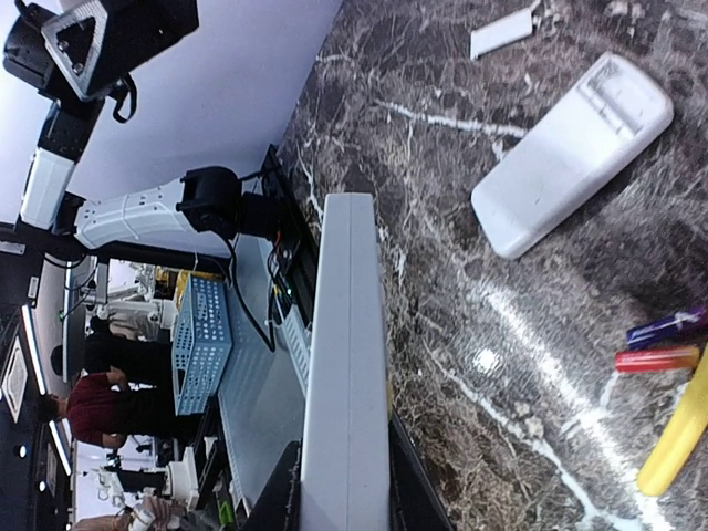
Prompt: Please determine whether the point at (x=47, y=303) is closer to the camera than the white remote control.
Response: no

